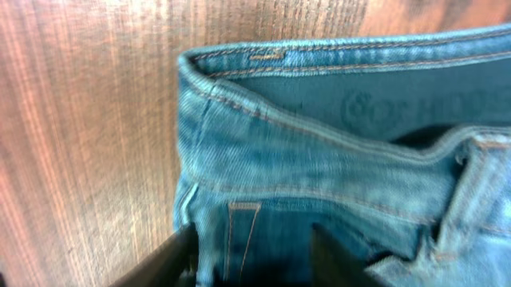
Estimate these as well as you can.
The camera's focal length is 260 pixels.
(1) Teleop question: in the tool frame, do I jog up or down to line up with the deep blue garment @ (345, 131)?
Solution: up
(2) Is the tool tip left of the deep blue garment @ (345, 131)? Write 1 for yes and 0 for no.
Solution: 1
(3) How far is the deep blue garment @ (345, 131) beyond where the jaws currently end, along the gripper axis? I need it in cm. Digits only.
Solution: 2.1
